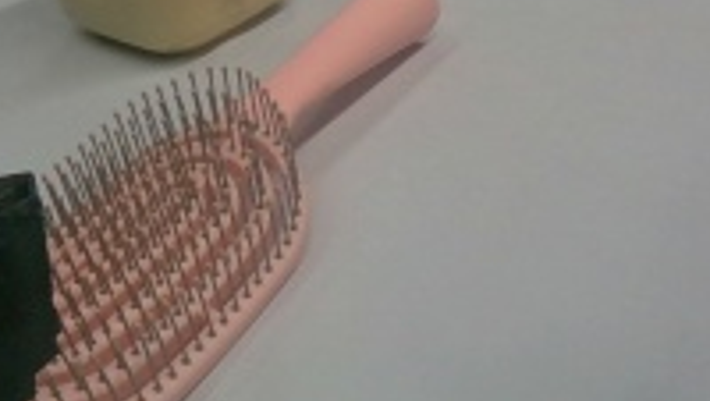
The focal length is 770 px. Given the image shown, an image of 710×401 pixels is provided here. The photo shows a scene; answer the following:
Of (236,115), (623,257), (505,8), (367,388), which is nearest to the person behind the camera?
(367,388)

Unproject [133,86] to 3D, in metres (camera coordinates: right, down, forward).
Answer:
(-0.087, -0.045, 0.302)

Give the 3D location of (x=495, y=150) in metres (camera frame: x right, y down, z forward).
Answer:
(0.045, -0.016, 0.250)

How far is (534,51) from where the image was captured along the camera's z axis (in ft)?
0.978

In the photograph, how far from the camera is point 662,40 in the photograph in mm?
296

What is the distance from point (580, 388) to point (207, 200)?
0.111m

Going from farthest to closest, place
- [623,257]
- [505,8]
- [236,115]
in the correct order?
[505,8], [236,115], [623,257]

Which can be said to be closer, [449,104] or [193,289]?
[193,289]

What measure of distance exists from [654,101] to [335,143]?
0.363 feet

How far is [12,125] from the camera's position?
0.941ft

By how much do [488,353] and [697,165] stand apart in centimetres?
9.9

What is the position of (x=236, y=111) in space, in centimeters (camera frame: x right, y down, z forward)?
(-3.7, -2.8, 23.9)

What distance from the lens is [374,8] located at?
0.916 feet

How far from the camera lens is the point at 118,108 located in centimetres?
28.9

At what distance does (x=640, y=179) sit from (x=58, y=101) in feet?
0.704

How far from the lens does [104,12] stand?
1.024 feet

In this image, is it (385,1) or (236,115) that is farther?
(385,1)

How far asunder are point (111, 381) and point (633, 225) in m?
0.143

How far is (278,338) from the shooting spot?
0.641ft

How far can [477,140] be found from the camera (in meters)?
0.255

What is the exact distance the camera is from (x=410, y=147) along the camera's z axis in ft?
0.836

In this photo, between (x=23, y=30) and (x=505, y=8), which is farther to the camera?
(x=23, y=30)

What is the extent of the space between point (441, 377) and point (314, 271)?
0.163 feet
